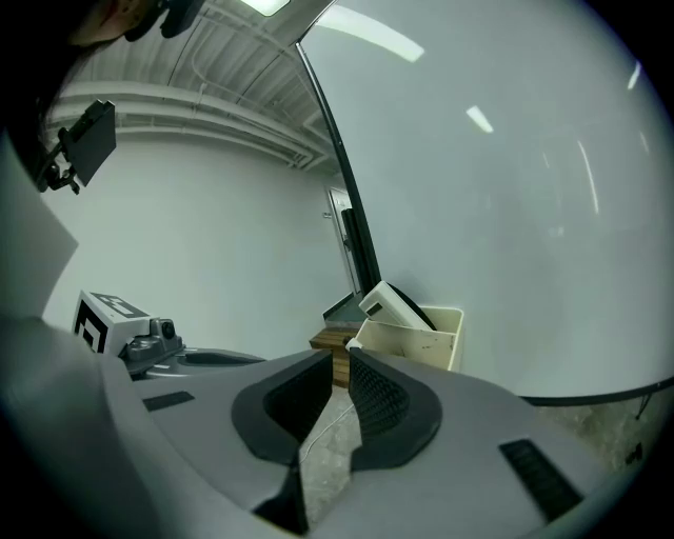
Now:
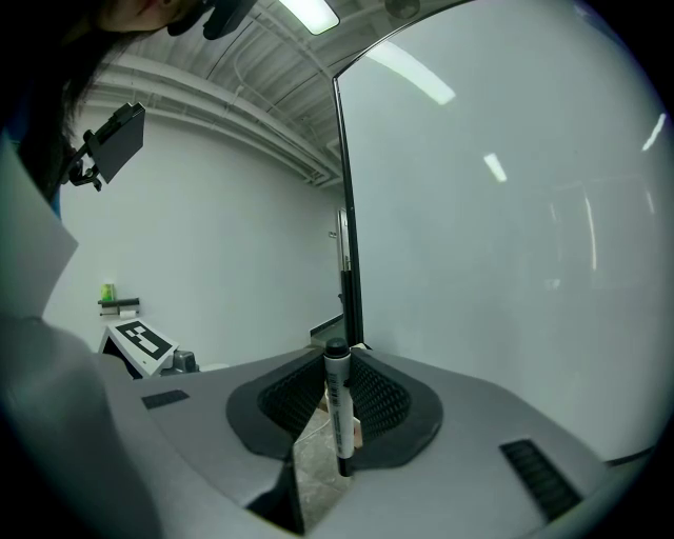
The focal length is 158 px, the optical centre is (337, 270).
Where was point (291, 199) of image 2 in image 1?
[277, 186]
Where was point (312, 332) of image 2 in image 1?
[325, 315]
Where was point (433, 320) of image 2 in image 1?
[459, 226]
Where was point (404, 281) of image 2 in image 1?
[414, 192]
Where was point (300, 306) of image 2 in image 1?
[308, 291]
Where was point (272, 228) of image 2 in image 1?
[264, 218]
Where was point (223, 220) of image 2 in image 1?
[213, 219]
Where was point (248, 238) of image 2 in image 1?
[241, 232]
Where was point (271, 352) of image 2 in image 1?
[287, 341]
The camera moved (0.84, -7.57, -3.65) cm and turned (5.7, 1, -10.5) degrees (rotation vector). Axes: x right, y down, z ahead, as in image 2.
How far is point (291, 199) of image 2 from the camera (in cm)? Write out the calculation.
In image 1: (277, 186)
Lens distortion: too large to triangulate
Depth by eye ≈ 191.8 cm
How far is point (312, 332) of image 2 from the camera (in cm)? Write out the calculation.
In image 1: (325, 315)
Lens distortion: small
Corrected for the turn = (325, 315) rotated by (-5.7, -1, 10.5) degrees = (312, 329)
Parallax in y = 329 - 332 = -3 px, too small to triangulate
Depth by eye ≈ 205.8 cm
